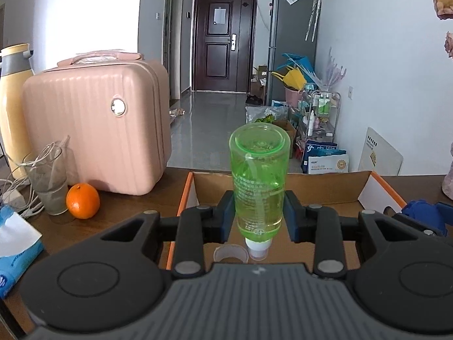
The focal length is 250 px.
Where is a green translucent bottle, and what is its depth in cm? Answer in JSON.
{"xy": [260, 147], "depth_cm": 11.5}
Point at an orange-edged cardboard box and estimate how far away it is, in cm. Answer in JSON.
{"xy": [351, 193], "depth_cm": 43.8}
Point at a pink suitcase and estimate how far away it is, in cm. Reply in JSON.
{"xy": [111, 108], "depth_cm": 32.9}
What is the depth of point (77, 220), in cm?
31.8
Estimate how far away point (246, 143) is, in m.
0.117
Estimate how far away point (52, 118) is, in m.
0.323
